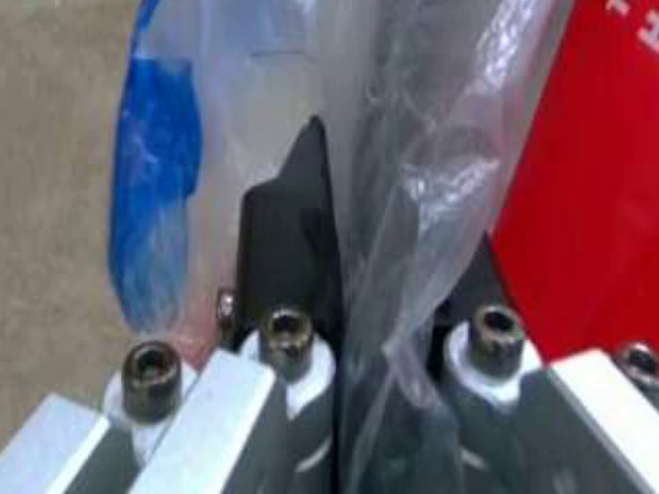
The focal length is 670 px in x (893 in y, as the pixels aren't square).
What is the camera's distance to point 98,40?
665 mm

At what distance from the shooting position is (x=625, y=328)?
0.512 ft

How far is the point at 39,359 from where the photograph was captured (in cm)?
52.8

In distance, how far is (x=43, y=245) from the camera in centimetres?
56.3

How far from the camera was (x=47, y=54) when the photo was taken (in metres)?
0.63

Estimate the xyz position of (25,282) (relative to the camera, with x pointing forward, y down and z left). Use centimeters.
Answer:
(54.4, 2.2, 25.3)

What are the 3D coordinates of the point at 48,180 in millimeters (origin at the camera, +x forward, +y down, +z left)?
(585, -44, 253)

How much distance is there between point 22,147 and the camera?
586 millimetres

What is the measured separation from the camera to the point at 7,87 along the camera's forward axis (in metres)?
0.60

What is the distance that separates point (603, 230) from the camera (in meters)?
0.15

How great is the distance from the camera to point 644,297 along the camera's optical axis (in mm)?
153

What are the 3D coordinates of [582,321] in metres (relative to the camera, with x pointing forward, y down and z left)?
(0.161, 0.013, -0.058)
